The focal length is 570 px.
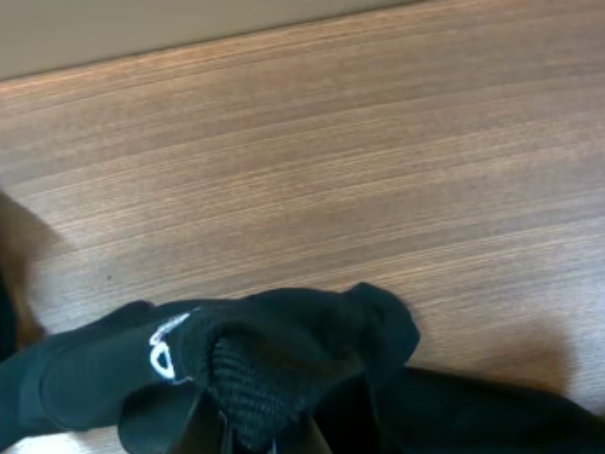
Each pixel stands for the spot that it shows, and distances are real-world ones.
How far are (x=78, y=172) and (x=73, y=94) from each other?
7.8cm

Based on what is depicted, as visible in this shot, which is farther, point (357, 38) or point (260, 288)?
point (357, 38)

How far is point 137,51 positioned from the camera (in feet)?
1.651

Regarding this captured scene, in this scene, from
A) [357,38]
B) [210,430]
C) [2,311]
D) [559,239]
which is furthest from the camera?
[357,38]

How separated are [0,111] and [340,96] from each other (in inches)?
12.11

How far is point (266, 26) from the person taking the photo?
51.6 cm

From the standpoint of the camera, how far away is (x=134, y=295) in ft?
1.461

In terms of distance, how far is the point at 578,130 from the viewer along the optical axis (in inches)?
19.74

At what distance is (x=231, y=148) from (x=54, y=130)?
160mm

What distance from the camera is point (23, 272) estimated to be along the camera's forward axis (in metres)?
0.446

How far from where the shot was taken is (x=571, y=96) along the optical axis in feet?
1.677

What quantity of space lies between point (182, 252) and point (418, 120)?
0.233 m

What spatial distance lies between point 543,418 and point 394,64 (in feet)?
1.020

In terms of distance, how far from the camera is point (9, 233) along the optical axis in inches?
17.89

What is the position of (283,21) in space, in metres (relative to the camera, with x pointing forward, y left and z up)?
(0.517, 0.018, 0.192)

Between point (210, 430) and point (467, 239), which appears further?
point (467, 239)

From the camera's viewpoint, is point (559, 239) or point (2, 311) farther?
point (559, 239)

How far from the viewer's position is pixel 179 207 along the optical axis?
46.7 cm

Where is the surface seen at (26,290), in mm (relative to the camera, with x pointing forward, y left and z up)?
(442, 224, -52)

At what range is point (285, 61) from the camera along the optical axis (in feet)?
1.671

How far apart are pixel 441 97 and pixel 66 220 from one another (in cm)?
34.2

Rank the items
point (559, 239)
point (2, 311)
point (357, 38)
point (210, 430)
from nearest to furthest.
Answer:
point (210, 430), point (2, 311), point (559, 239), point (357, 38)

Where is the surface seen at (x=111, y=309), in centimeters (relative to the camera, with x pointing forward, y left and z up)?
(44.1, 15.2, -6.6)
